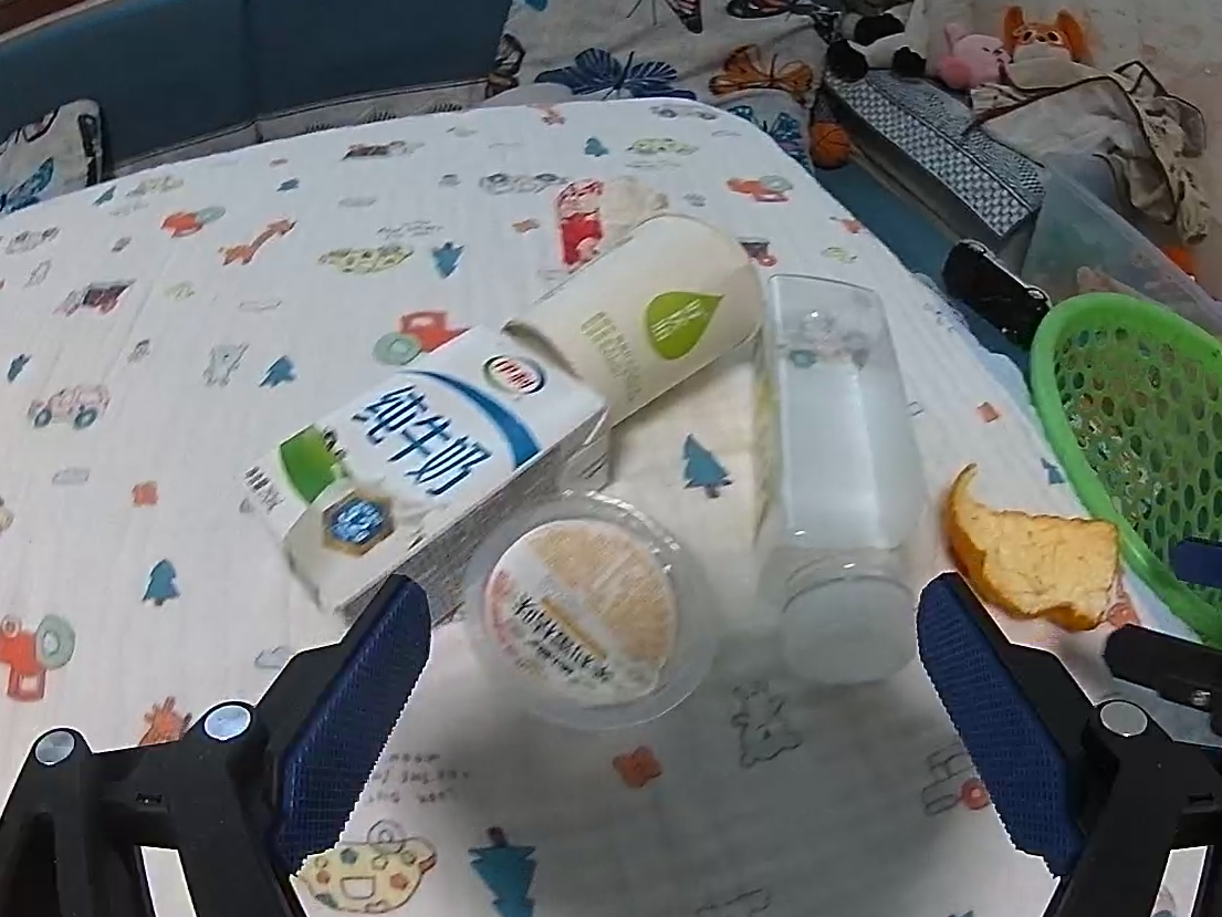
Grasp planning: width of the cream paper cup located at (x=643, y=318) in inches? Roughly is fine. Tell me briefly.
Around 2 in, I'd say.
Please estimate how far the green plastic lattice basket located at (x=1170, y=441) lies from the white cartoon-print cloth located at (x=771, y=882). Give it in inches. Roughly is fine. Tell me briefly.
Estimated: 18 in.
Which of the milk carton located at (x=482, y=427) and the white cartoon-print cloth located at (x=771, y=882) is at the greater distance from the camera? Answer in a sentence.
I think the milk carton.
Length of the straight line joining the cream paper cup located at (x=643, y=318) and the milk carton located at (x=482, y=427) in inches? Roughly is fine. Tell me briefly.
About 3 in.
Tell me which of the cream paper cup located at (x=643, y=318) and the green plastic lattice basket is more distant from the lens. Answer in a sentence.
The green plastic lattice basket is the farther one.
